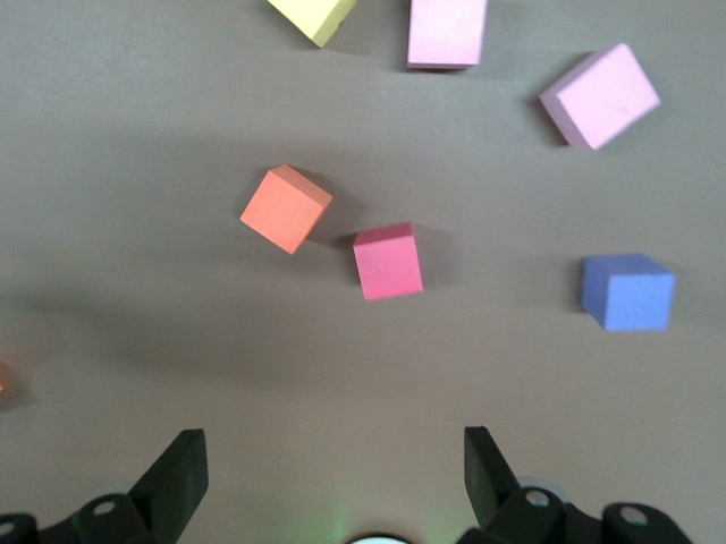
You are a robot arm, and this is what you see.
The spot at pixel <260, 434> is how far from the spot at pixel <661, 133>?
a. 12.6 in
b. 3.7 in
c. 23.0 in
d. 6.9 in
c
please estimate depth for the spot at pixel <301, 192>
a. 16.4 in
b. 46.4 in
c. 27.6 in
a
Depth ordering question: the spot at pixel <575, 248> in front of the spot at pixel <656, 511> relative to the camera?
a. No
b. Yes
a
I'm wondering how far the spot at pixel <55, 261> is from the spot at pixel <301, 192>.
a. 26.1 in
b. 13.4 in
b
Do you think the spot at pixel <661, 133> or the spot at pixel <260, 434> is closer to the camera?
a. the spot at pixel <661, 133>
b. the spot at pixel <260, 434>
a
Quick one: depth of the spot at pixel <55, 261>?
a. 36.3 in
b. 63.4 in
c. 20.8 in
c
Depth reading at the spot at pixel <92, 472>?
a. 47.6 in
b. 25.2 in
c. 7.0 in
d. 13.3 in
b
